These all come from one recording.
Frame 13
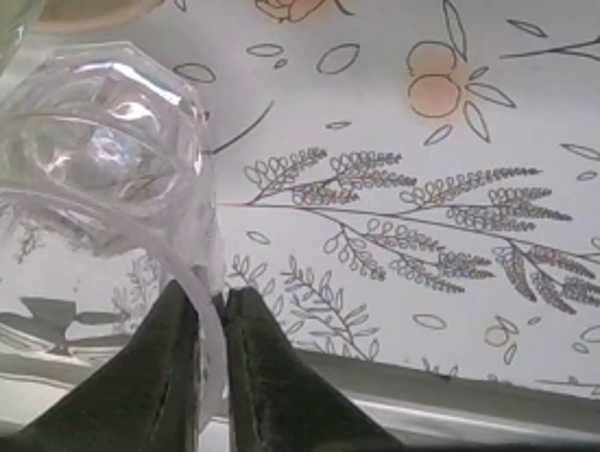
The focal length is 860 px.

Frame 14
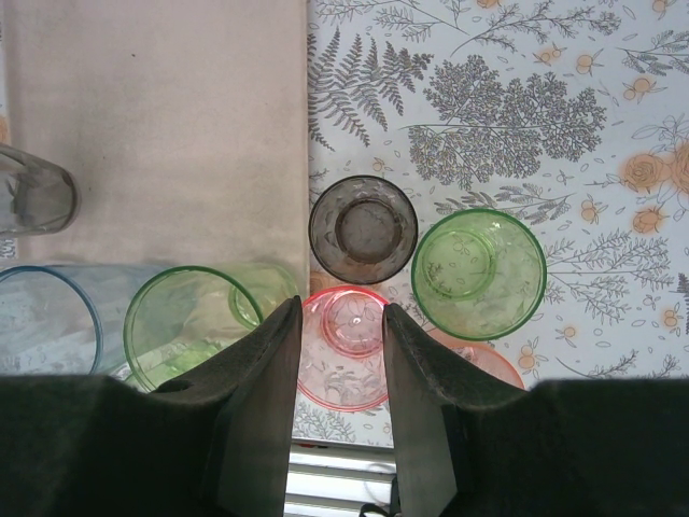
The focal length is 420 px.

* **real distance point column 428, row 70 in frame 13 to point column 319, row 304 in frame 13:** 2.7 inches.
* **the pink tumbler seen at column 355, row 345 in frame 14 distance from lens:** 14.4 inches.
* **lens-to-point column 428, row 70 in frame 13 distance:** 7.0 inches.
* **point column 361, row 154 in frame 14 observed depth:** 14.0 inches.
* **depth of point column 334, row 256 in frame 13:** 8.2 inches.
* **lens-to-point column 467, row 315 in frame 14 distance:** 12.8 inches.
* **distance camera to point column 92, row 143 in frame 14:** 14.8 inches.
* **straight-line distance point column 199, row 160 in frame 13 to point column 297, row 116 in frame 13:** 0.9 inches.
